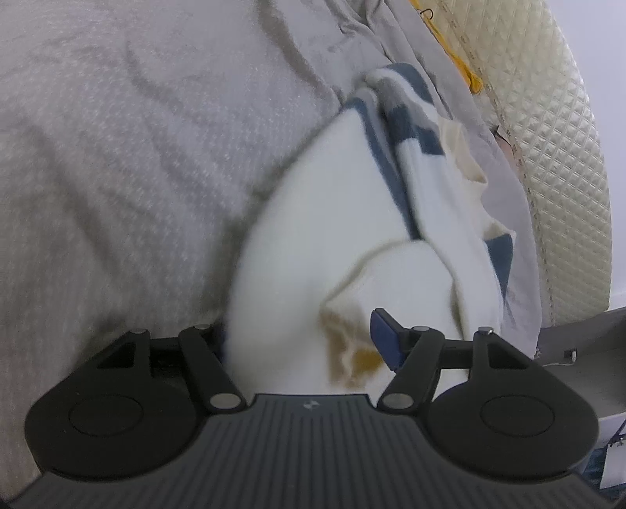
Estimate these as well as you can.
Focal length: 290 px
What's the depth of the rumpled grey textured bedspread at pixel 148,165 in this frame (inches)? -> 5.2 inches
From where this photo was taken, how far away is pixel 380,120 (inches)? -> 11.5 inches
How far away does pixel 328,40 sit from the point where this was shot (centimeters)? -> 29.7 centimeters
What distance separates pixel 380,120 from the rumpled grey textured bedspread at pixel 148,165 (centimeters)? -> 24.5 centimeters
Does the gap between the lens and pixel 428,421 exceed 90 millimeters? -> no
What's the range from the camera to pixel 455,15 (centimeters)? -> 63.9 centimeters
